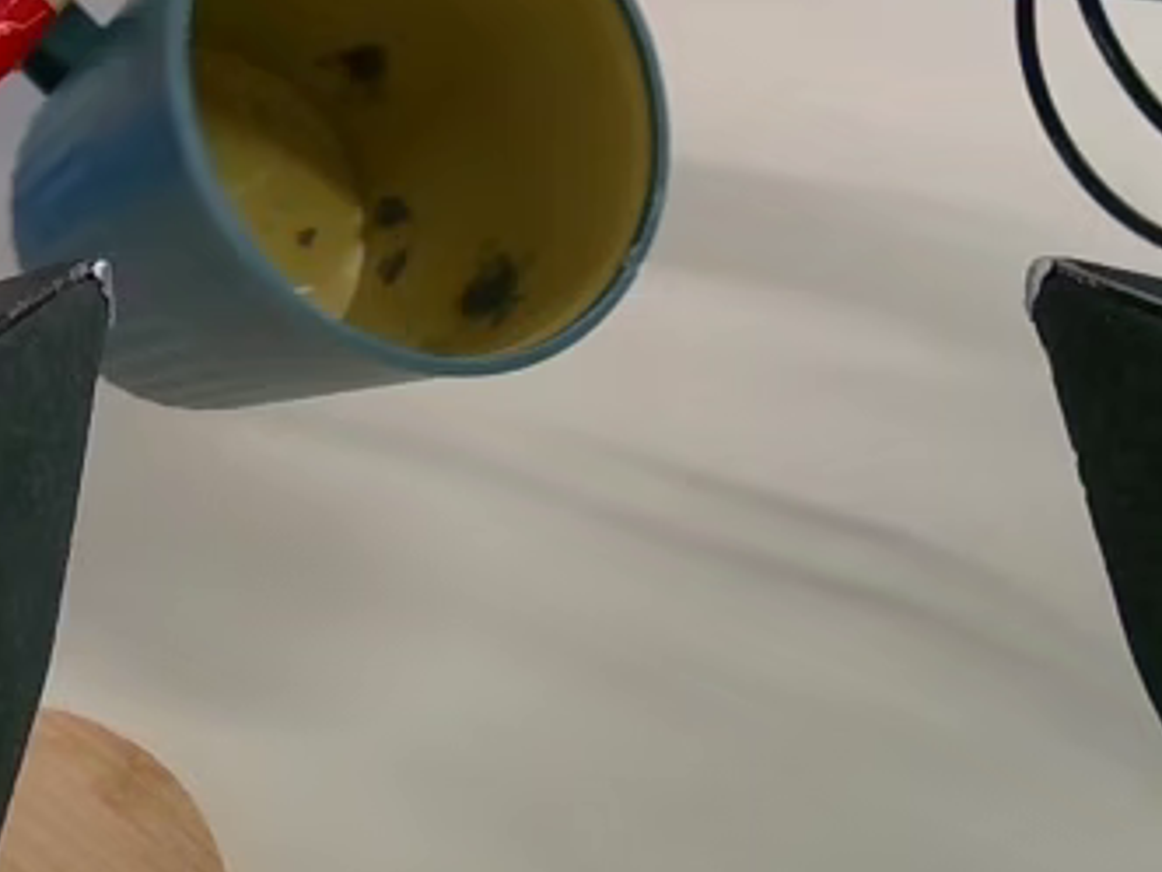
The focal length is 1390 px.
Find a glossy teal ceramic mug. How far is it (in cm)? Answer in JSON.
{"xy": [358, 148], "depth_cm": 25.1}
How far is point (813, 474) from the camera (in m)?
0.398
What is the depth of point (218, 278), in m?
0.178
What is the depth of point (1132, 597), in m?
0.089
